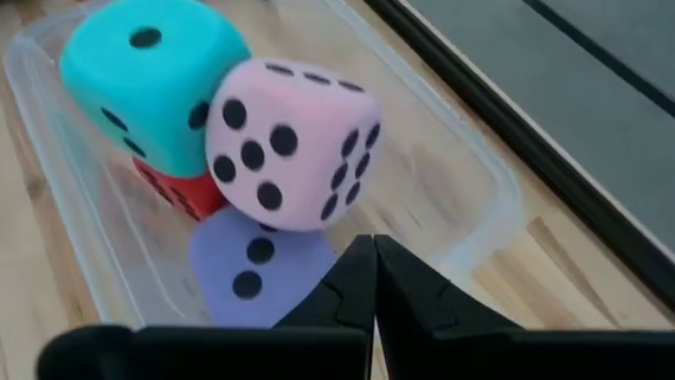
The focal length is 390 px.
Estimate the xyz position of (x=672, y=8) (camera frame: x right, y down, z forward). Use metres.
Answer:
(1.622, -0.879, 1.843)

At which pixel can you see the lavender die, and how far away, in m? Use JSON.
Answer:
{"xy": [255, 266], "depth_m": 0.229}

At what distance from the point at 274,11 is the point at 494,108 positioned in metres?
0.28

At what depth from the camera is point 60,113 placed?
0.38 metres

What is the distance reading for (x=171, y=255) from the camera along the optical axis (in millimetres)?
316

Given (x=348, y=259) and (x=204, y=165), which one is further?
(x=204, y=165)

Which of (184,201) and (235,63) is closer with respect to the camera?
(235,63)

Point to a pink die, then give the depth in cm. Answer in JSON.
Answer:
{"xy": [295, 141], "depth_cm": 18.9}

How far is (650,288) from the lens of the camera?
0.32m

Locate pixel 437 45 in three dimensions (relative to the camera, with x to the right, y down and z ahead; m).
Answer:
(0.109, -0.158, 0.417)

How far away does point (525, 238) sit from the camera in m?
0.34

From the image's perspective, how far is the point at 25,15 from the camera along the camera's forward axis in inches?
17.13

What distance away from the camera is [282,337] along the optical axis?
0.04 metres

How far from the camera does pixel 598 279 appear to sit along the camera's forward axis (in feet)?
1.05

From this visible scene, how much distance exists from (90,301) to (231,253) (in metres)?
0.15

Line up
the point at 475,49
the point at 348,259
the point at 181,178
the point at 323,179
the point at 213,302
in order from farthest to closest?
the point at 475,49
the point at 181,178
the point at 213,302
the point at 323,179
the point at 348,259

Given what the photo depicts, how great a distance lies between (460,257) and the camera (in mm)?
325

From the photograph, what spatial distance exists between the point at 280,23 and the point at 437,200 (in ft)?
0.90

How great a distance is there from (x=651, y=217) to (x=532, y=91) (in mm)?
626
